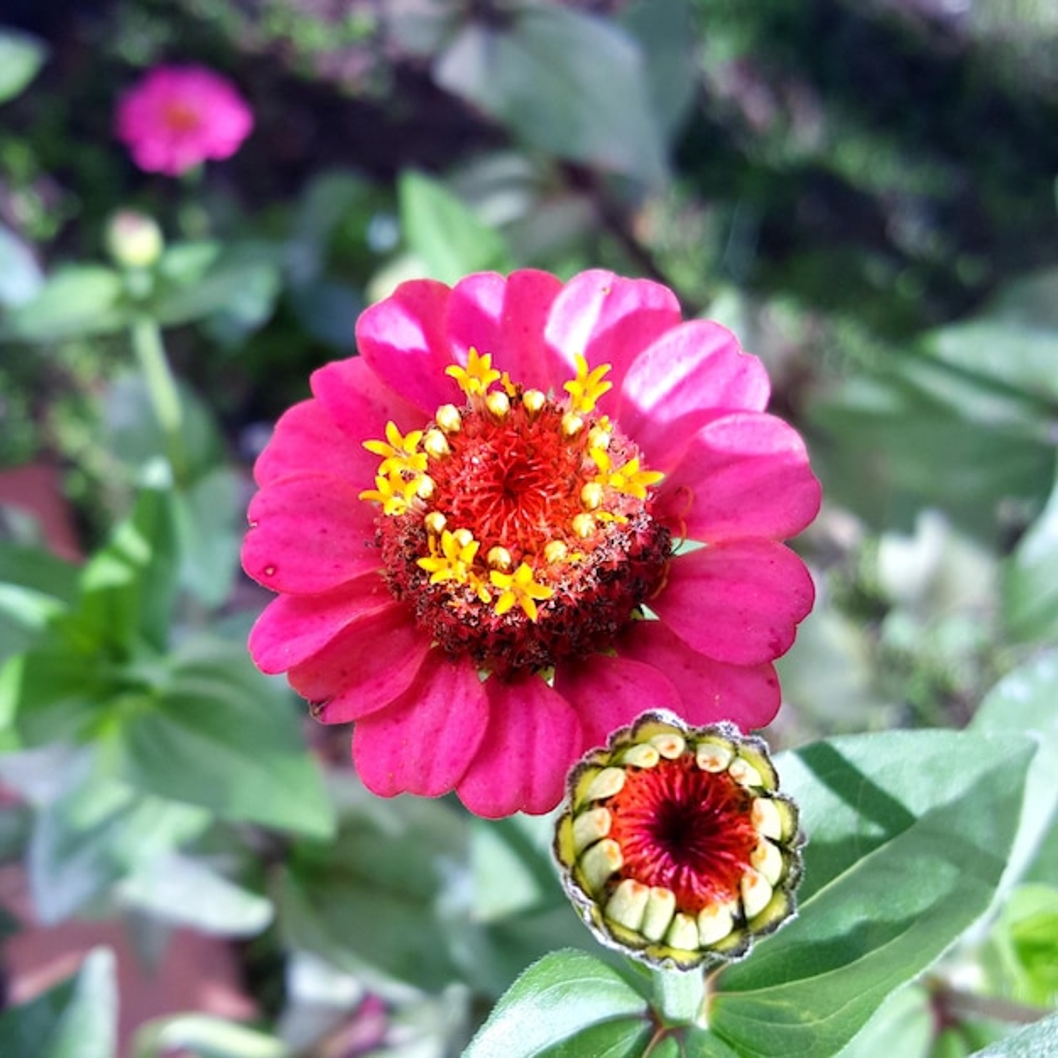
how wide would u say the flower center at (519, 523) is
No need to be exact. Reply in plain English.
About 30mm across.
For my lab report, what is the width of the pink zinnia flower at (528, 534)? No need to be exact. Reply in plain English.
It's about 60mm across.
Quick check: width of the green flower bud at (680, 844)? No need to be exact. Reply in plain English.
I'd put it at 24mm.
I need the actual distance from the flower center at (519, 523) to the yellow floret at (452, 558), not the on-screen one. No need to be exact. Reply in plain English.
I'd say 8mm.
